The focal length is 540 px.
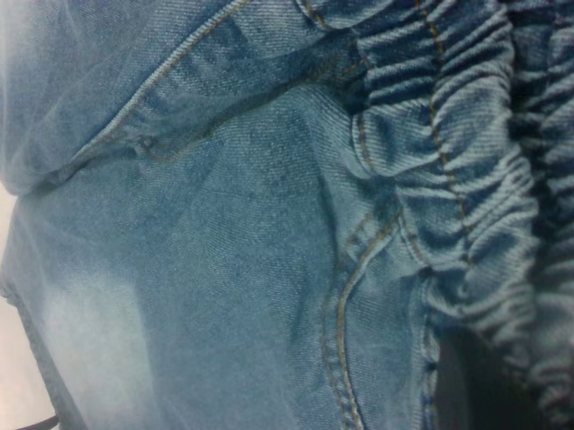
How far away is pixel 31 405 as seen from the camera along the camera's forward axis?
22.99 inches

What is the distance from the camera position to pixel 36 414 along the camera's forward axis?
57.8 cm
